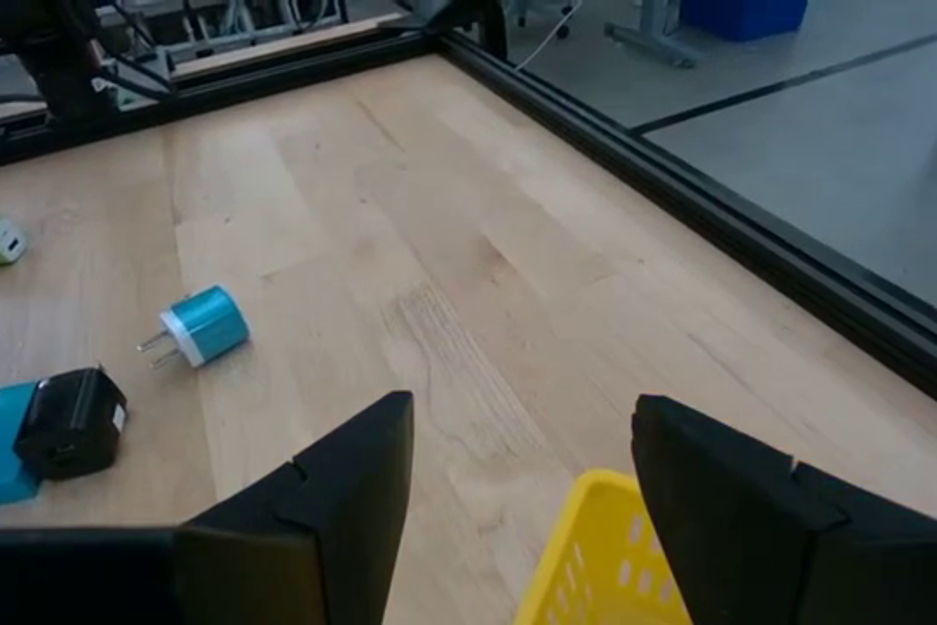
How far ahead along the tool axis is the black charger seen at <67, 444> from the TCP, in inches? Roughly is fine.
Roughly 5 in.
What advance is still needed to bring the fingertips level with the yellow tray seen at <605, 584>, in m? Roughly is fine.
Roughly 0.05 m.
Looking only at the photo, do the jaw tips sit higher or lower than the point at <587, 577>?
Higher.
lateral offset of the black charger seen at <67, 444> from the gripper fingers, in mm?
Left by 186 mm.
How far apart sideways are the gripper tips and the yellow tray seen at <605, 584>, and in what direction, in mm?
Right by 36 mm.
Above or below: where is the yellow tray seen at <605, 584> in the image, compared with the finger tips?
Below.
